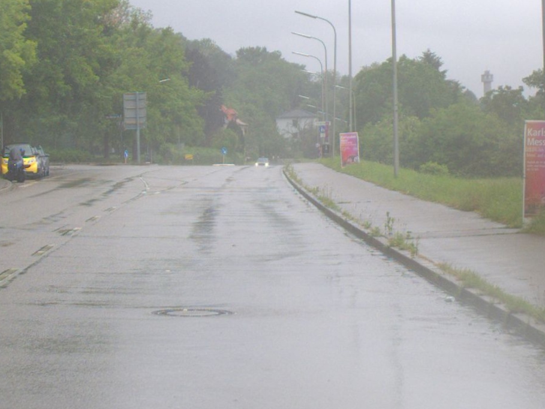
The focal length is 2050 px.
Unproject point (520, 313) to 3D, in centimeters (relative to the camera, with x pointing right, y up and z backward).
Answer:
(204, -89, -1699)

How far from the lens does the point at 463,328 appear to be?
682 inches

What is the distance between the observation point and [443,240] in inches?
1133

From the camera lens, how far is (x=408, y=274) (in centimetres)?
2408

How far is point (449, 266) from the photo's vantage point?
2362cm

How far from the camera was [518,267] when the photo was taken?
22977 millimetres

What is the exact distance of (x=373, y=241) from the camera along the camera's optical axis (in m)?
32.1

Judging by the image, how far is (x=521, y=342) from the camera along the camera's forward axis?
16861mm

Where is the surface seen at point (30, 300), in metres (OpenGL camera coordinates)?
(-2.31, -0.92, -19.63)

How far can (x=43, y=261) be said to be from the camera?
2624 centimetres

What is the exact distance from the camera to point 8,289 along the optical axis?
21.1m
